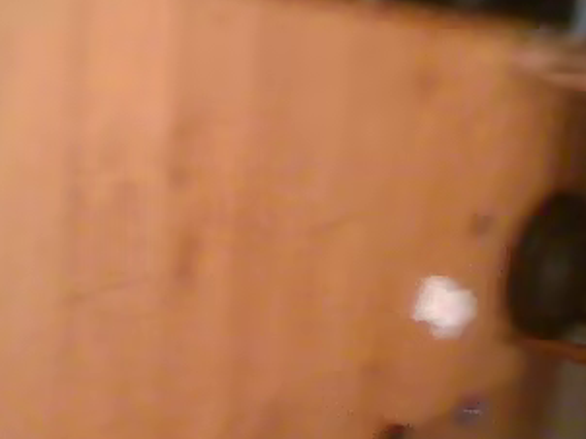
camera-to-spot at 515,344 distance (centimetres)	151.5
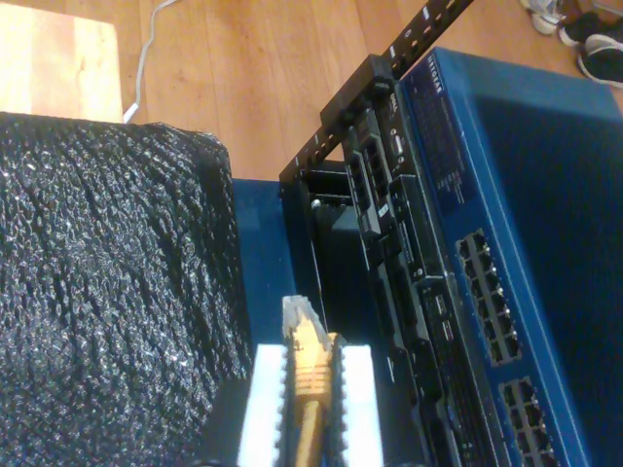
camera-to-switch ports seen at 487,311 distance (centimetres)	39.3
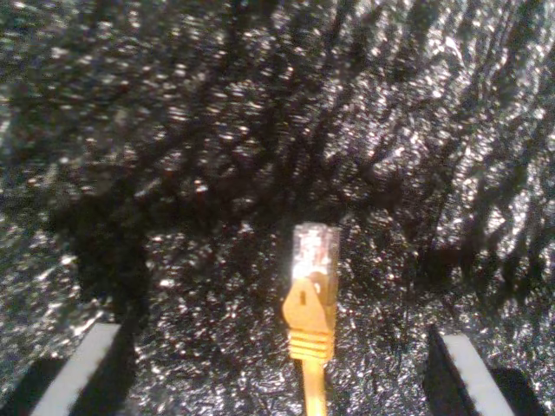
camera-to-spot at 126,205 distance (centimetres)	14.1
